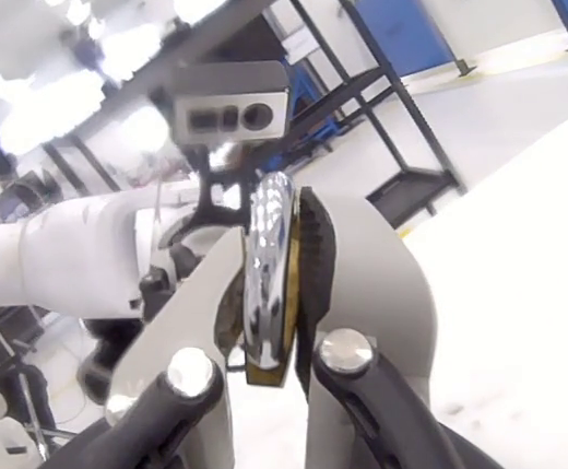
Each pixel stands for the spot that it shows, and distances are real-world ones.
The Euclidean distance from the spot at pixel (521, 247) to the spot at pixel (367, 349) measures 0.47 m.
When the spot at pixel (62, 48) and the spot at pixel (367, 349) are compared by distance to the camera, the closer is the spot at pixel (367, 349).
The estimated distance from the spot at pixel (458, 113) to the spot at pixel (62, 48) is 3.70 m.
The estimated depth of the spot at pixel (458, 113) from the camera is 3.32 m.
